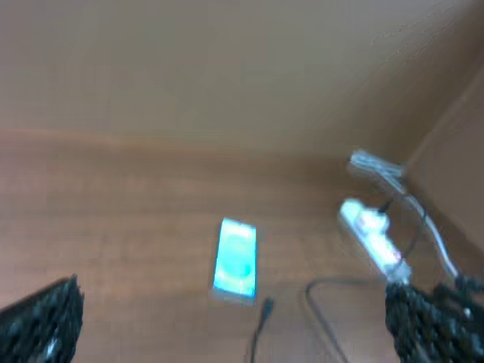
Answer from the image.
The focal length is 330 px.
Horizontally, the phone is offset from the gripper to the left.
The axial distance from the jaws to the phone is 342 mm.
